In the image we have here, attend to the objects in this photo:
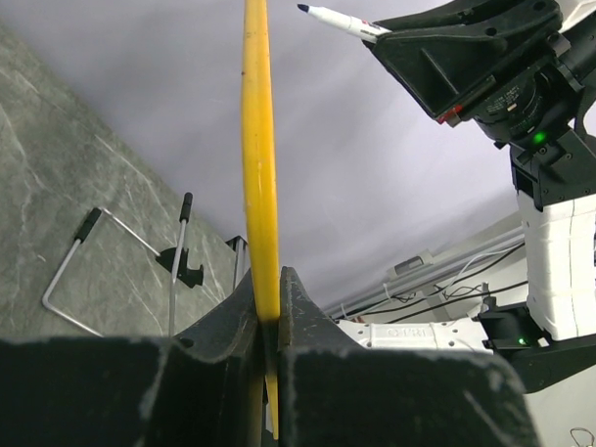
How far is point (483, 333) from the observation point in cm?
47.2

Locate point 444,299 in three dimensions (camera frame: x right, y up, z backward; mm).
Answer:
(314, -163, -819)

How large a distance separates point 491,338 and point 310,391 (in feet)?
1.691

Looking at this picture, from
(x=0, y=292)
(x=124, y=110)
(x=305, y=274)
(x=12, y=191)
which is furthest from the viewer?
(x=305, y=274)

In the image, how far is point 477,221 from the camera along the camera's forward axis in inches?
31.81

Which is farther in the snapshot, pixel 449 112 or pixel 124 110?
pixel 124 110

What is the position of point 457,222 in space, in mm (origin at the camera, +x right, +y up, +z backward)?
(333, 2, -803)

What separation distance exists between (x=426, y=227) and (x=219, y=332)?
2.540 feet

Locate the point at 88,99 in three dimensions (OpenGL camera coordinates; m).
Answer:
(-0.304, 0.180, -0.548)

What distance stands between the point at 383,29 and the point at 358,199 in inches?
19.47

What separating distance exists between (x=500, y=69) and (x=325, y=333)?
0.272 meters

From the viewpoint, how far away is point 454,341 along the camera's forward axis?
1.520 feet

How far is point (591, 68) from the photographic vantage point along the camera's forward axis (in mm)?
328

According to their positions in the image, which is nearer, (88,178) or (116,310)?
(116,310)

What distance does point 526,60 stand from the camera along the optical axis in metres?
0.273

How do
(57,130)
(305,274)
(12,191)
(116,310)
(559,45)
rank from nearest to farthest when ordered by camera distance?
1. (559,45)
2. (12,191)
3. (116,310)
4. (57,130)
5. (305,274)

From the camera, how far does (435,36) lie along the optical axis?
0.253 m

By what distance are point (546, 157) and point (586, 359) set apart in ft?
0.815

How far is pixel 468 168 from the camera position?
720mm

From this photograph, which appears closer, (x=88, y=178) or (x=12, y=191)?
(x=12, y=191)

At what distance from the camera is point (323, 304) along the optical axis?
0.920 meters

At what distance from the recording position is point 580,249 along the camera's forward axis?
39.8cm

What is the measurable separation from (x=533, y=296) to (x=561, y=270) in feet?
0.196
